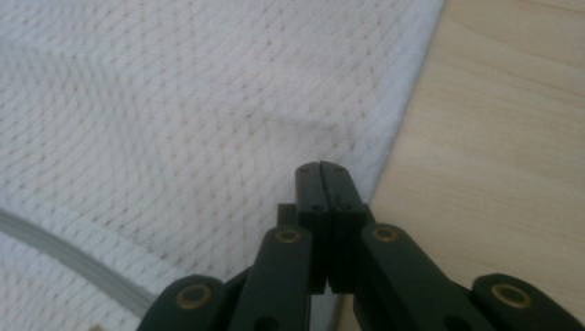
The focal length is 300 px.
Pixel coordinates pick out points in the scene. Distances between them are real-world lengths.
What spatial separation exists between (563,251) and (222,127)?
0.137 m

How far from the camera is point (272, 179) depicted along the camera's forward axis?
0.118 m

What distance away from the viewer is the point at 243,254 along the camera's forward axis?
113mm

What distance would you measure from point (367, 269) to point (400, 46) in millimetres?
101

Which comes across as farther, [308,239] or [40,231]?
[40,231]

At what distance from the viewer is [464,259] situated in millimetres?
114

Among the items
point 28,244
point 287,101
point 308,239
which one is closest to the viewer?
point 308,239

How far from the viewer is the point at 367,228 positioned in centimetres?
7.4

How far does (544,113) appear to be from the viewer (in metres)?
0.115

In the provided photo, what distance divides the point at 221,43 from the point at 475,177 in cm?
12.3

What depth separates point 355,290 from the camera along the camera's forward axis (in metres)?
0.077

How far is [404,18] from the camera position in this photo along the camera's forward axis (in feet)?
0.424

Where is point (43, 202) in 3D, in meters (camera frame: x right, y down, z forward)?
(-0.120, 0.018, 0.144)

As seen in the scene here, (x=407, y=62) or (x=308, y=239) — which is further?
(x=407, y=62)

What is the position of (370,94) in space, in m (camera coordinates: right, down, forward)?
(0.034, -0.031, 0.129)

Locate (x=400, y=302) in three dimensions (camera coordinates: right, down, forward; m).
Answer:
(0.019, 0.024, 0.051)

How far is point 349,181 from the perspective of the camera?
0.295 ft

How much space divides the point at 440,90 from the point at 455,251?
64mm

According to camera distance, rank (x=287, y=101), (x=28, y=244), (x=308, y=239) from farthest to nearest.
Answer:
(x=28, y=244), (x=287, y=101), (x=308, y=239)

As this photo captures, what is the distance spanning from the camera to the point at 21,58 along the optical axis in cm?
15.3

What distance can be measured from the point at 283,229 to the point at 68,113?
14.0 centimetres

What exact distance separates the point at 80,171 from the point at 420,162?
15.7 cm

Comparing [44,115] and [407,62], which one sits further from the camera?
[44,115]
